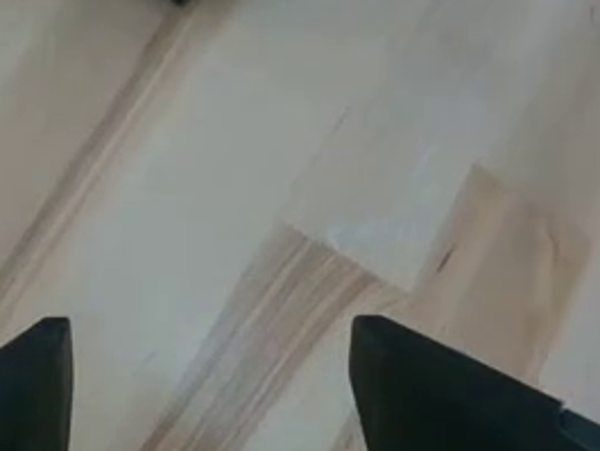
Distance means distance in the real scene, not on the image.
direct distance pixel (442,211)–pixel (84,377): 12 cm
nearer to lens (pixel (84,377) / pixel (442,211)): pixel (84,377)
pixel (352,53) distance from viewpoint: 24 cm
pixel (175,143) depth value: 21 cm
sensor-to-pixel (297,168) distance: 22 cm
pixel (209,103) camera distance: 22 cm
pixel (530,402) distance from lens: 8 cm
